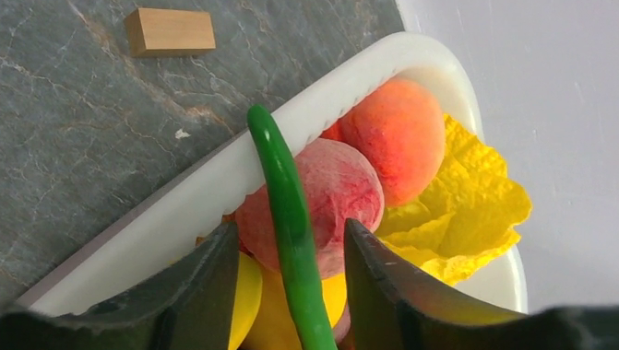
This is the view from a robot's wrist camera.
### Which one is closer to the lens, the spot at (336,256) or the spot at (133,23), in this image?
The spot at (336,256).

